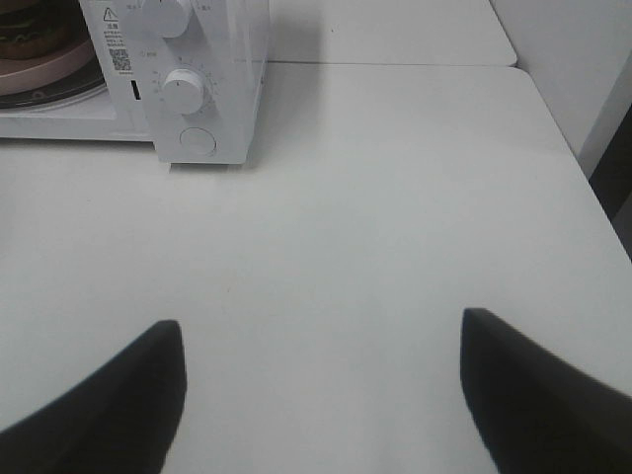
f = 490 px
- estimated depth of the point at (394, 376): 368mm.
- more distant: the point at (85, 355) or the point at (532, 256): The point at (532, 256).
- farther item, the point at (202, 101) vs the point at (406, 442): The point at (202, 101).
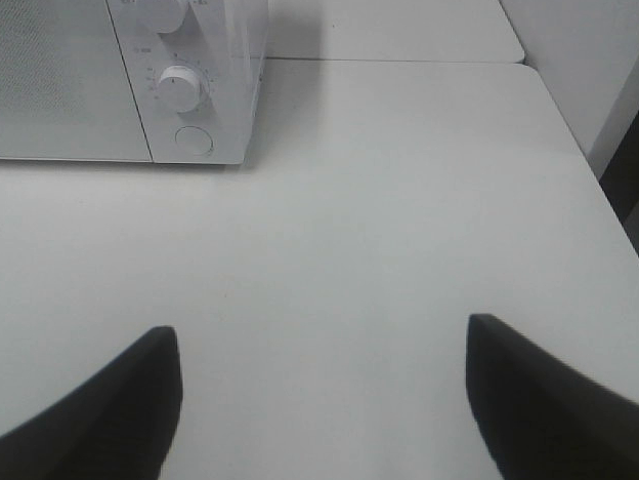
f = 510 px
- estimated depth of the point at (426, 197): 503mm.
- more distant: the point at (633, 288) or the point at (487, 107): The point at (487, 107).
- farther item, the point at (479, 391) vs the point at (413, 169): The point at (413, 169).
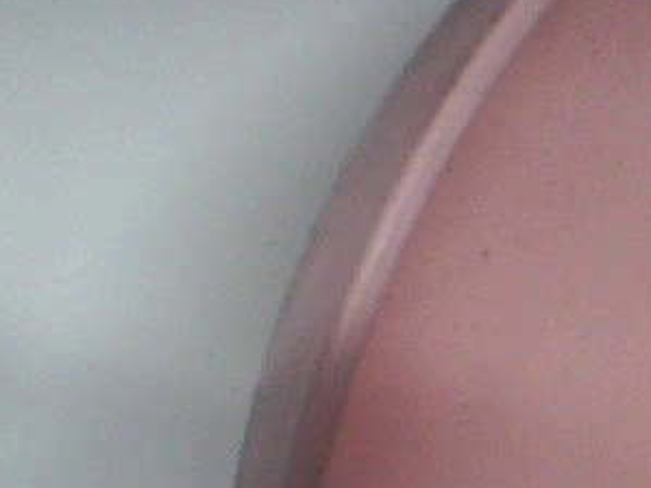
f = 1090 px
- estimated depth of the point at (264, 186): 216mm.
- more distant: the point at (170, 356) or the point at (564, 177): The point at (170, 356).
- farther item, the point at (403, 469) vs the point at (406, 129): The point at (403, 469).
